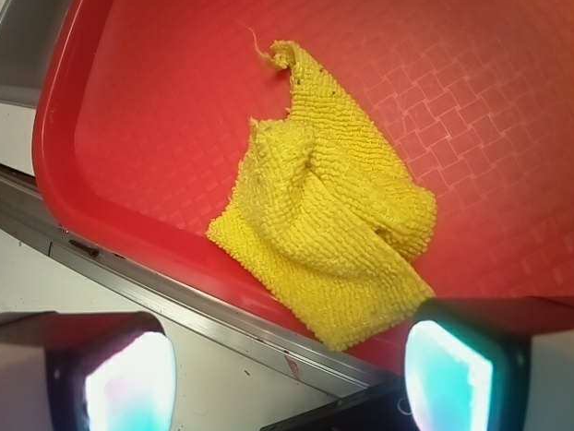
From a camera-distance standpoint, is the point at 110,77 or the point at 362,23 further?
the point at 110,77

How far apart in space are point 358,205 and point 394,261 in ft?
0.075

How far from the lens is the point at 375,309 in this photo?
105 mm

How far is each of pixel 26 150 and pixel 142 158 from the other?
0.397ft

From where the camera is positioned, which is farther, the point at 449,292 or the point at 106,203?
the point at 106,203

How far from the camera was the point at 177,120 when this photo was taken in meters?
0.151

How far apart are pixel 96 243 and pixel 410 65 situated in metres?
0.168

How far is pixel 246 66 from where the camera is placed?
0.141m

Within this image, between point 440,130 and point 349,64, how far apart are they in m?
0.046

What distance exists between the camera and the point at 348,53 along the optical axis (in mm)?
127

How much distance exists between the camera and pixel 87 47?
0.544 ft

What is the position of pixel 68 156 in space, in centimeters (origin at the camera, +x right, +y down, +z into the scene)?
(-12.8, -3.5, 16.8)

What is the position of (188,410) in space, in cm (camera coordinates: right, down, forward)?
(-5.2, 10.4, 15.3)

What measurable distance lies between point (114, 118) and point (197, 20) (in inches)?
2.70

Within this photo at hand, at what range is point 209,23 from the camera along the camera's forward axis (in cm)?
14.7

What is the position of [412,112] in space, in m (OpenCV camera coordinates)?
(0.049, -0.041, 0.120)

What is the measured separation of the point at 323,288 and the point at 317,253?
0.048 feet

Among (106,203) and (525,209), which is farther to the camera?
(106,203)

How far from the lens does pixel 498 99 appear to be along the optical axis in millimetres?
111

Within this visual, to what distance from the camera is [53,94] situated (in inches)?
6.29

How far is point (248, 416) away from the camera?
0.143m
